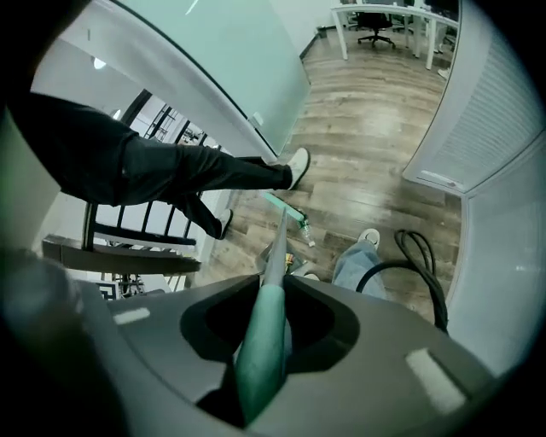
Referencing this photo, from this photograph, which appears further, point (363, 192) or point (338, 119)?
point (338, 119)

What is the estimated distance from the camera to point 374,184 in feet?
2.209

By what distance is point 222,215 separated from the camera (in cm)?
117.9

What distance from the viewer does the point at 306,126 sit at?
1003 mm

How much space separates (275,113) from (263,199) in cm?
67.8

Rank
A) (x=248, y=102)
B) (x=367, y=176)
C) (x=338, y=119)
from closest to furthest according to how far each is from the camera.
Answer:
(x=248, y=102), (x=367, y=176), (x=338, y=119)

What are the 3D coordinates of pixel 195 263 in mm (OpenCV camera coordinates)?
(-780, 480, 1149)

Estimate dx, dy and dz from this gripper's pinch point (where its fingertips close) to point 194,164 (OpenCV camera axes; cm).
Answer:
(-28.1, -24.0, 30.5)

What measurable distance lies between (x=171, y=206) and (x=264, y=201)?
76.6 centimetres

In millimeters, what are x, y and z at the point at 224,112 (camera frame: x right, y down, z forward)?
(-282, -601, 609)

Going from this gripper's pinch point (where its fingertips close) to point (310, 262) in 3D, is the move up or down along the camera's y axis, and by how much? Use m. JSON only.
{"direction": "down", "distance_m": 0.235}

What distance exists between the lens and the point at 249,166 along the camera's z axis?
0.562 metres

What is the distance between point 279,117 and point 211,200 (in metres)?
0.947

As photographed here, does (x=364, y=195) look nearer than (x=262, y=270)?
Yes

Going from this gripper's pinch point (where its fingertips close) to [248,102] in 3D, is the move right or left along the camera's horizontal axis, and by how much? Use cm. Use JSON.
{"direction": "left", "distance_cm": 14.2}

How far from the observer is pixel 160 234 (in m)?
0.868

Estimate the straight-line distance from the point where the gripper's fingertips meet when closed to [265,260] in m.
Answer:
0.826

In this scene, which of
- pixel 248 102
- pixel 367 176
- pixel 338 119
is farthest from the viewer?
pixel 338 119

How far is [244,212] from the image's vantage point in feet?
3.569

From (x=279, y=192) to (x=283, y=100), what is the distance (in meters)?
0.769

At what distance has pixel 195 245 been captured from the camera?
3.781ft

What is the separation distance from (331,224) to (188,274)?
1591 millimetres

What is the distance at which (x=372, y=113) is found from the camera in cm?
74.7

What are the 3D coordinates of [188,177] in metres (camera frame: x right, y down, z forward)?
(-0.309, -0.138, 0.417)

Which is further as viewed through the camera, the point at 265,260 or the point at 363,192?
the point at 265,260

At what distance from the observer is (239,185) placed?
0.563 metres

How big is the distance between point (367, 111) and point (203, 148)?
1.279 meters
